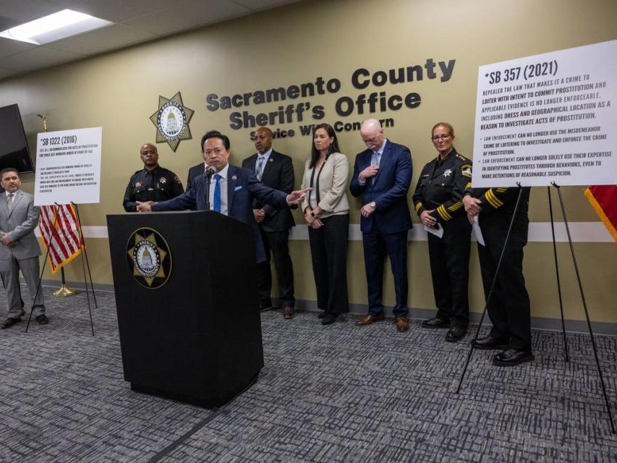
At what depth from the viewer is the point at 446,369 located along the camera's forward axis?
2.99 meters

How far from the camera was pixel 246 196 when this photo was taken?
136 inches

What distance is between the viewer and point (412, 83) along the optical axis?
3967 millimetres

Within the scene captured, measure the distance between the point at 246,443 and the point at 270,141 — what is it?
9.85 feet

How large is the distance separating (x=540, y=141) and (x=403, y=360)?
165 centimetres

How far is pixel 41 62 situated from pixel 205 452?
5.74m

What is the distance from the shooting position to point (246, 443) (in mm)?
2236

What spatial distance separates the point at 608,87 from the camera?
226 centimetres

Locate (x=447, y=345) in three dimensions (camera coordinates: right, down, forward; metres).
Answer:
(1.03, 0.84, 3.43)

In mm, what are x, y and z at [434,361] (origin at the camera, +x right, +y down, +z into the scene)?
(852, 879, 3139)

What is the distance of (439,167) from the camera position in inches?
142

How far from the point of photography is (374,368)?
307cm

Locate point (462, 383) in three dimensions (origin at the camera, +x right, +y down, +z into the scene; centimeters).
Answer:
(92, 91, 277)

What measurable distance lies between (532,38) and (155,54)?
3.94 meters

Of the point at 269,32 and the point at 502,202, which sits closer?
the point at 502,202

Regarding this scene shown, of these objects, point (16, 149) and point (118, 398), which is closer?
point (118, 398)

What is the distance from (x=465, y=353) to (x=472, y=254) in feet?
3.24

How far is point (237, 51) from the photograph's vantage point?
15.7 ft

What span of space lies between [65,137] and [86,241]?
8.21 feet

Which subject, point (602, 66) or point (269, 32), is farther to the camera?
point (269, 32)

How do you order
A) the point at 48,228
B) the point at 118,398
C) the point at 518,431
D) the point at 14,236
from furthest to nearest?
the point at 48,228
the point at 14,236
the point at 118,398
the point at 518,431

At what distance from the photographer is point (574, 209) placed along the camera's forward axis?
11.6ft

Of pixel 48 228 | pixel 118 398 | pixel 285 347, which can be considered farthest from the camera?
pixel 48 228
